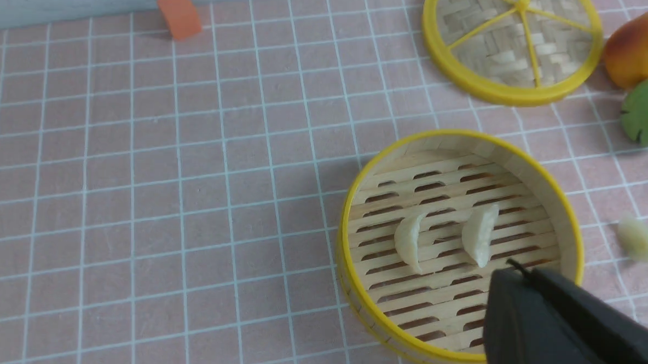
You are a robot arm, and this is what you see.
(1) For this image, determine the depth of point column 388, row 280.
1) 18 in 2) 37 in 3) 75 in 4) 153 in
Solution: 1
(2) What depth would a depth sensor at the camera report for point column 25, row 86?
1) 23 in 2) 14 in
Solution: 1
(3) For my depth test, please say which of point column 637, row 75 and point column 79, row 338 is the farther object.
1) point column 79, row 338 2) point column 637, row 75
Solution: 2
